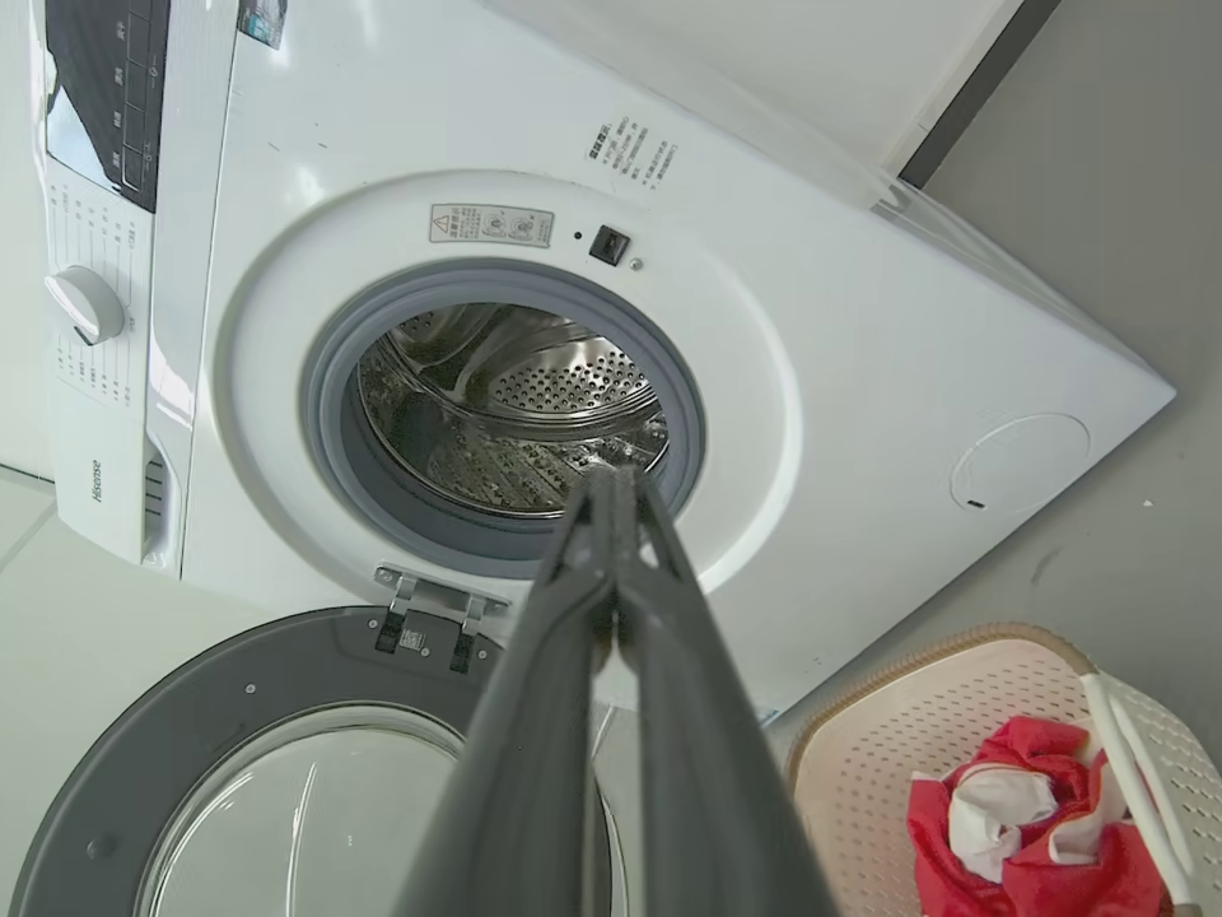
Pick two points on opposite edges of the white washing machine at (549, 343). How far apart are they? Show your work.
True size ≈ 84.6 cm
Endpoints: (50, 250), (1111, 448)
Size in the image = √((1111 - 50)² + (448 - 250)²) = 1079 px
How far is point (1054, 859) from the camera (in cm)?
37.6
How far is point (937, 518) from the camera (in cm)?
56.6
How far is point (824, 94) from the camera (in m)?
0.866
